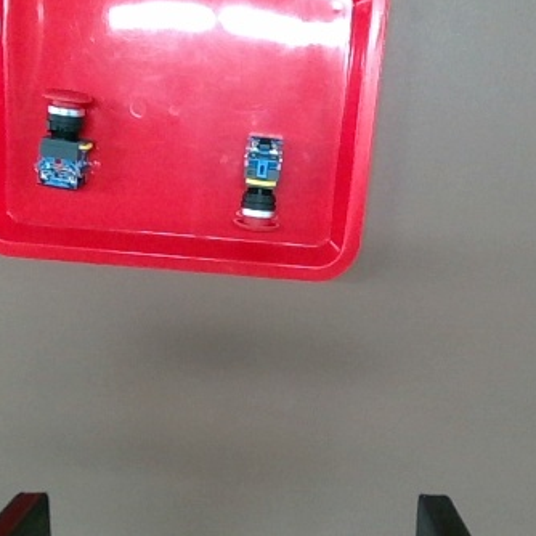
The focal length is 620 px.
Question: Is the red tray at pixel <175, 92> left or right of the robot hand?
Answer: left

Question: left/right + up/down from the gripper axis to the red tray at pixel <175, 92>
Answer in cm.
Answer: left: 7.3, up: 18.2

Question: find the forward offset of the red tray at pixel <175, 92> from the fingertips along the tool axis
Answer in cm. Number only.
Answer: 37.5

